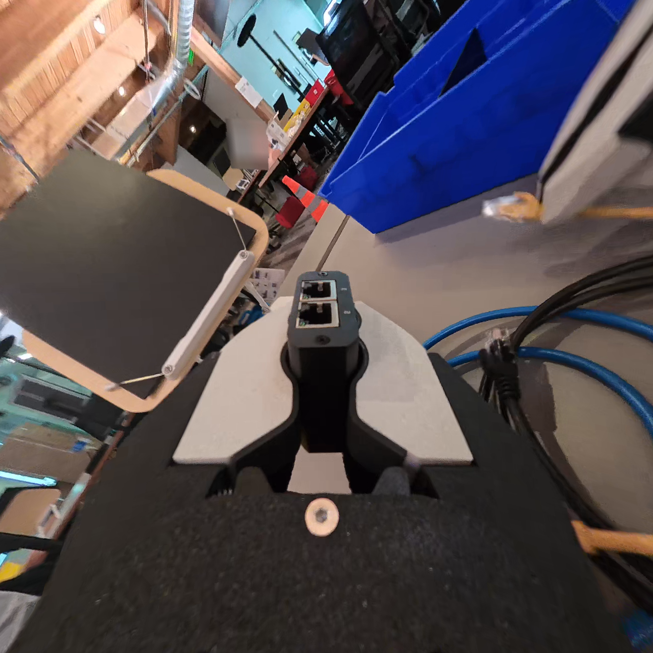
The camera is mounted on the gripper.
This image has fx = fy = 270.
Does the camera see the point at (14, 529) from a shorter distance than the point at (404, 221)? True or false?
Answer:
false
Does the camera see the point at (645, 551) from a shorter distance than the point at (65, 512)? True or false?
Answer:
true
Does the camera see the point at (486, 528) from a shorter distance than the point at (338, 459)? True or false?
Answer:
true
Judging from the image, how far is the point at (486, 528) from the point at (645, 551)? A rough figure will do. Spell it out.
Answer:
nine centimetres
